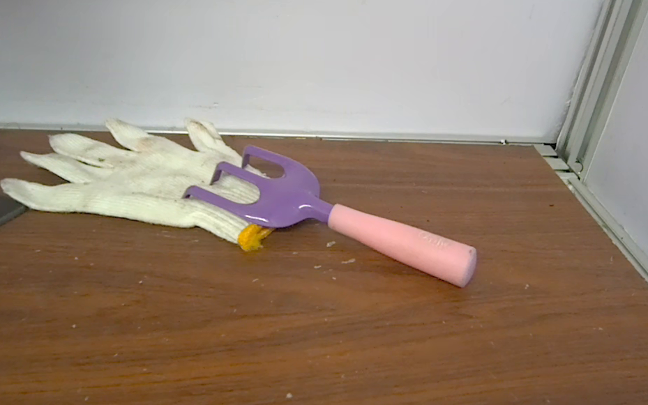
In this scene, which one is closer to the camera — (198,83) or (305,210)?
(305,210)

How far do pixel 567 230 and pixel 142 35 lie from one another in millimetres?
415

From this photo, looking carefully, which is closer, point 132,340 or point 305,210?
point 132,340

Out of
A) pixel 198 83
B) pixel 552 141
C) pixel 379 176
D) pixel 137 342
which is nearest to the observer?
pixel 137 342

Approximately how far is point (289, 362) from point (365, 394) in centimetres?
4.5

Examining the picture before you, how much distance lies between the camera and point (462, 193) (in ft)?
1.382

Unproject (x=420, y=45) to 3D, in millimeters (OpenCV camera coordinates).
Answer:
(101, -148, 486)

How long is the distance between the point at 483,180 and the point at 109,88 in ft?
1.217

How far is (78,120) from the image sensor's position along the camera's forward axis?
1.608 ft

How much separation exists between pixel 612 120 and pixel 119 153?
19.63 inches

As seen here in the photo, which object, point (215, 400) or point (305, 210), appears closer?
point (215, 400)

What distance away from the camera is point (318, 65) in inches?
19.15

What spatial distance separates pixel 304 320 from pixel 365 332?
0.123 ft

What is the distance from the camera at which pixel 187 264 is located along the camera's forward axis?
12.50 inches

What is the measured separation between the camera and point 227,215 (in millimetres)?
347

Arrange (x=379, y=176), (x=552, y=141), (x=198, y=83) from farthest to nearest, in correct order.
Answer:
1. (x=552, y=141)
2. (x=198, y=83)
3. (x=379, y=176)

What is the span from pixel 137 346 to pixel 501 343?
0.210 metres

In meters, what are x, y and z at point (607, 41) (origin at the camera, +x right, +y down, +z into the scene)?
(0.296, -0.156, 0.480)

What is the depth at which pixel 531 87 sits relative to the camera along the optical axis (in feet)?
1.703

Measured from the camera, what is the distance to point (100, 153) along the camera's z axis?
0.422 m

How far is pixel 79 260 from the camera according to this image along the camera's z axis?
317 mm

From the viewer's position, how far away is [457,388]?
24.5 cm

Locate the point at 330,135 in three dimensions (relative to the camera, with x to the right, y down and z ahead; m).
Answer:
(0.010, -0.067, 0.522)
